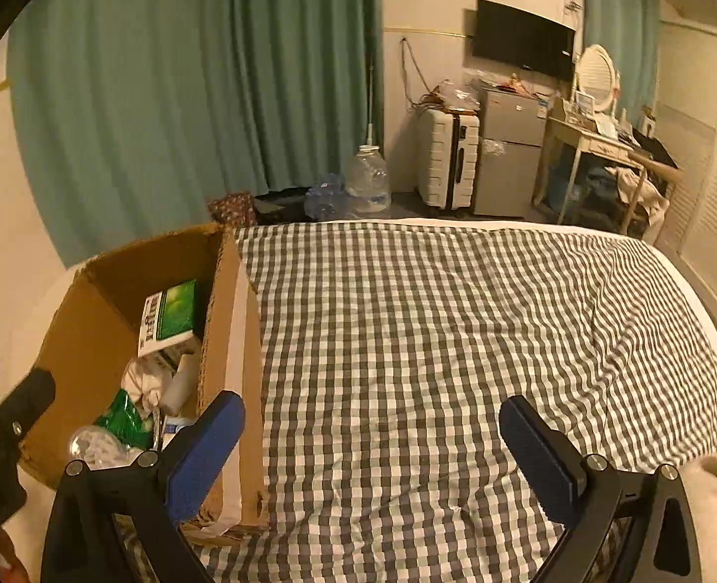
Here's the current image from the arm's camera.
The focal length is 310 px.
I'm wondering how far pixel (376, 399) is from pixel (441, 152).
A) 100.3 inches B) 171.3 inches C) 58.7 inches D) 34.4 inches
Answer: C
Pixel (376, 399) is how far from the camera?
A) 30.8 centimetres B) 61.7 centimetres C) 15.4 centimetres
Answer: A
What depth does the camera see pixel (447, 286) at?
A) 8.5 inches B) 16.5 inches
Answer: B
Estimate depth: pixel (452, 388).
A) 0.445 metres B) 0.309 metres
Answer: B
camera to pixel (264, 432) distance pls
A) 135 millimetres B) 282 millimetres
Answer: B
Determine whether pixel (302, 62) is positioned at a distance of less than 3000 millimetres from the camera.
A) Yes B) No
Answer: A
